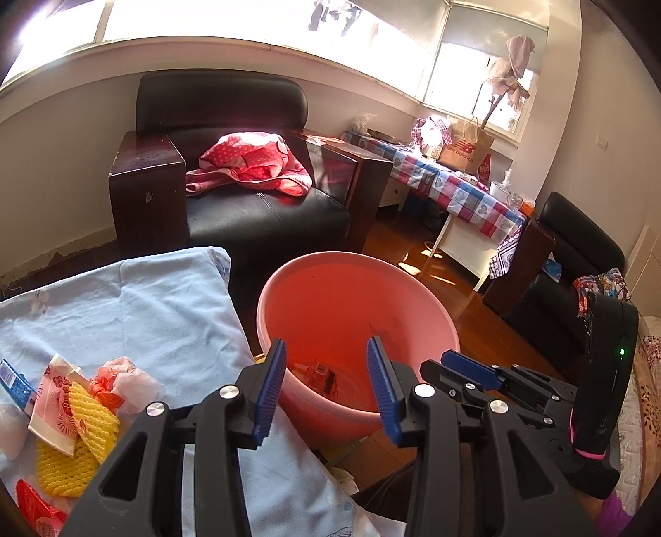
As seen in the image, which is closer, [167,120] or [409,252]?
[167,120]

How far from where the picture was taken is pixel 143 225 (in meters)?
0.447

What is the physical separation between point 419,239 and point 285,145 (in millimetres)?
1146

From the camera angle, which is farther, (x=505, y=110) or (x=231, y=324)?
(x=505, y=110)

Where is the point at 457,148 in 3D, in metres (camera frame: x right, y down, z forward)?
(0.859, -0.875, 1.364)

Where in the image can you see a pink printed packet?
[58, 397]

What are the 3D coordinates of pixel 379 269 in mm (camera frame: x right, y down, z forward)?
(70, -16, 344)

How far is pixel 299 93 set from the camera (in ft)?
3.235

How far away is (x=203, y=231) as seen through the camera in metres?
0.590

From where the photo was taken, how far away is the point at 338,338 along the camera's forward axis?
1.339ft

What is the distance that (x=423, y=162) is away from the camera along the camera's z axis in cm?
130.5

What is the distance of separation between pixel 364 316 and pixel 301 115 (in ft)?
3.564

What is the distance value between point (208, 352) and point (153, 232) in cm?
41.5

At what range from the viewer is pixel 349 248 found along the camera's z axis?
40.65 inches

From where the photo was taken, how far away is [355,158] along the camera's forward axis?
2.559 feet

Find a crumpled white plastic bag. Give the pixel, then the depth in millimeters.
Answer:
(132, 380), 144 millimeters

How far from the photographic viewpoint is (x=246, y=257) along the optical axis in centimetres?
67.6

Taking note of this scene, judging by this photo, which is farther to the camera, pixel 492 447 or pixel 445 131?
pixel 445 131

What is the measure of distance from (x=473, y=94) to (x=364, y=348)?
2.257 m
